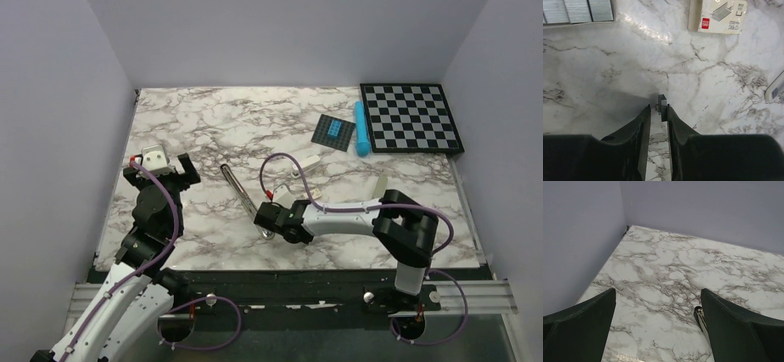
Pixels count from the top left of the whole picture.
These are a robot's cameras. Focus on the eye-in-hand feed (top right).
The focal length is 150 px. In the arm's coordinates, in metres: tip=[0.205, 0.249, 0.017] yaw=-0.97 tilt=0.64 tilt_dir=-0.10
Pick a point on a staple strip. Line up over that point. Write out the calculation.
Staple strip: at (662, 105)
Going straight down, the gripper lands at: (658, 110)
Gap right in the image ≈ 0.003 m
Gap up in the image ≈ 0.006 m
Image right, in the arm's axes = (cos(yaw), sin(yaw)) = (cos(-0.97), sin(-0.97)) = (0.565, -0.825)
Image up, in the arm's axes = (-sin(yaw), cos(yaw)) = (0.825, 0.565)
Move = gap right · image right + gap up · image up = 0.003 · (0.565, -0.825) + 0.006 · (0.825, 0.565) = (0.007, 0.001) m
Goal = tip + move = (0.205, 0.249) + (0.007, 0.001) = (0.212, 0.250) m
Length of the move = √(0.007² + 0.001²) = 0.007 m
Lined up before moving (within 0.02 m)? 0.007 < 0.02, so yes
